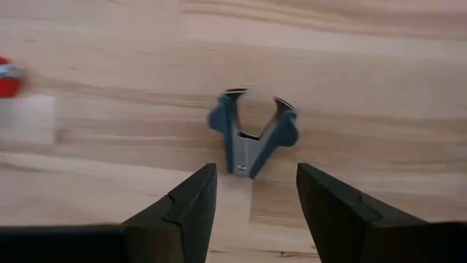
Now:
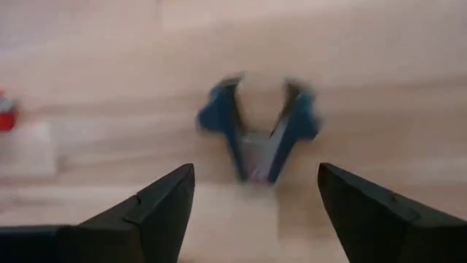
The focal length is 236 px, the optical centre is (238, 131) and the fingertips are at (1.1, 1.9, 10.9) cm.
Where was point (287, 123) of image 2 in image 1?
[272, 131]
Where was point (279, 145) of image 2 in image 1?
[264, 147]
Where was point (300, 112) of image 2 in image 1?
[284, 122]
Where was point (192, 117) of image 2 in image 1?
[196, 115]
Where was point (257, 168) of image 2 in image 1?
[243, 163]
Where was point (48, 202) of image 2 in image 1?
[42, 170]
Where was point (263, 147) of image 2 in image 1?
[250, 147]
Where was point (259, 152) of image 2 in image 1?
[246, 151]
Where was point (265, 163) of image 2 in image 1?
[250, 160]
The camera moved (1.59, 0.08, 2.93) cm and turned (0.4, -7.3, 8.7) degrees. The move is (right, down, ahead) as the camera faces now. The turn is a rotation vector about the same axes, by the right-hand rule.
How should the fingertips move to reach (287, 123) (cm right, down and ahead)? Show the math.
Same point in image 1: (272, 131)
Lens distortion: small
Corrected for the turn = (272, 131) rotated by (-0.4, 7.3, -8.7) degrees = (303, 125)
Parallax in x = 303 - 287 = 16 px
Pixels from centre = 303 - 238 = 65 px
Depth = (focal length * move right - pixels from centre * move ahead) / parallax = (236 * 1.59 - 65 * 2.93) / 16 = (375.24 - 190.45) / 16 = 184.79 / 16 = 11.5 cm
Right of the camera = (x - centre x) * depth / focal length = (287 - 238) * 11.5 / 236 = 2.4 cm
Down from the camera = (y - centre y) * depth / focal length = (123 - 131) * 11.5 / 236 = -0.4 cm
Offset = (right, down, depth) - fingertips = (2.4, -0.4, 11.5) - (1.1, 1.9, 10.9) = (1.3, -2.3, 0.6) cm
Is that point where the fingertips would close? no
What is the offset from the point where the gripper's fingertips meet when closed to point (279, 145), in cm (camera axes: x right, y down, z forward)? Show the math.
Same point in image 1: (264, 147)
Lens distortion: small
Corrected for the turn = (264, 147) rotated by (-0.4, 7.3, -8.7) degrees = (297, 143)
Parallax in x = 297 - 279 = 18 px
Pixels from centre = 297 - 238 = 59 px
Depth = (focal length * move right - pixels from centre * move ahead) / parallax = (236 * 1.59 - 59 * 2.93) / 18 = (375.24 - 172.87) / 18 = 202.37 / 18 = 11.2 cm
Right of the camera = (x - centre x) * depth / focal length = (279 - 238) * 11.2 / 236 = 1.9 cm
Down from the camera = (y - centre y) * depth / focal length = (145 - 131) * 11.2 / 236 = 0.7 cm
Offset = (right, down, depth) - fingertips = (1.9, 0.7, 11.2) - (1.1, 1.9, 10.9) = (0.8, -1.2, 0.3) cm
Is that point where the fingertips would close? maybe
